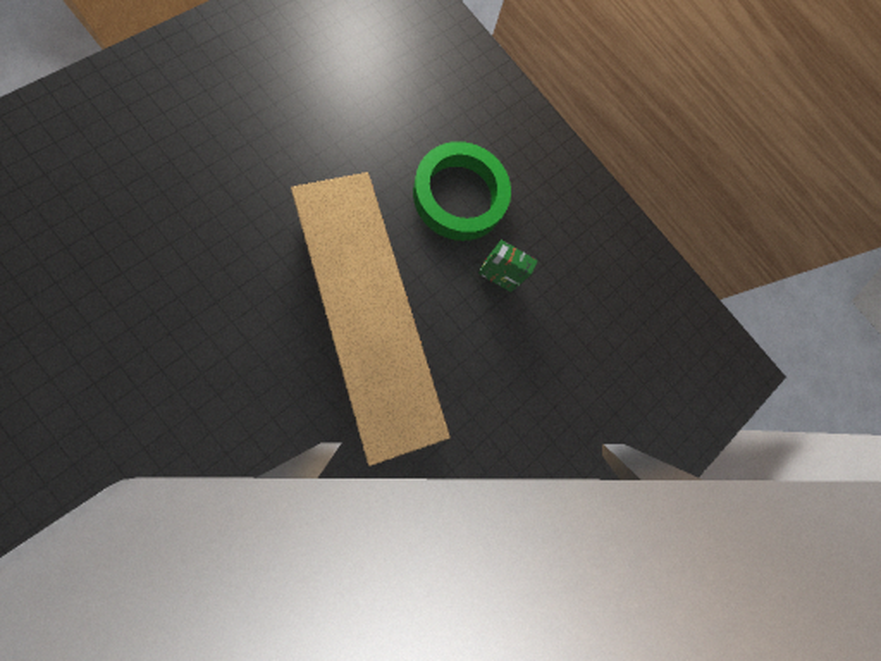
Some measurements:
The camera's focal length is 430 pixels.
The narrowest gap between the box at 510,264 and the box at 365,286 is 3.7 inches.
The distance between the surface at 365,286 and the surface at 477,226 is 5.9 inches.
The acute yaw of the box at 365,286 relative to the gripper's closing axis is 72°.
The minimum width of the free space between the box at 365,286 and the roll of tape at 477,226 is 2.0 inches.
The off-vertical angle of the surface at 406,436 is 90°.
